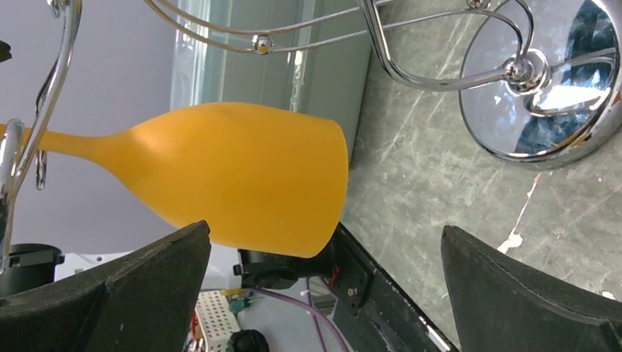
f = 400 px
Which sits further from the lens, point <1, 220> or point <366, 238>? Point <366, 238>.
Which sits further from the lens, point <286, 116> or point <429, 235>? Point <429, 235>.
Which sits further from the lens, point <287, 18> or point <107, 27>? Point <107, 27>.
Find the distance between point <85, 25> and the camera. 0.592 m.
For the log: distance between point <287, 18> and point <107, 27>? 0.318 m.
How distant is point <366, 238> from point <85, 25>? 0.501 m.
